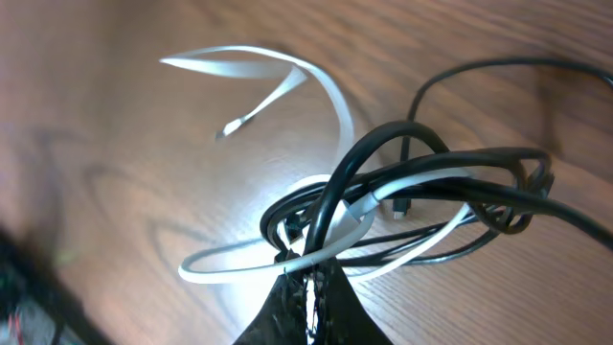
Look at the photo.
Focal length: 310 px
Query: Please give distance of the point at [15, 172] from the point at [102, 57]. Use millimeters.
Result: 221
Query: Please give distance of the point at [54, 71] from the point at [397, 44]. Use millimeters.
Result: 404
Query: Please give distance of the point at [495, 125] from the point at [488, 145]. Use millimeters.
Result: 15
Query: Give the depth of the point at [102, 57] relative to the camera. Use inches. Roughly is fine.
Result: 14
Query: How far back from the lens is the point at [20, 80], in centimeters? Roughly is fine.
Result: 40
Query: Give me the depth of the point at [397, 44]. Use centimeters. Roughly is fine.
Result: 24
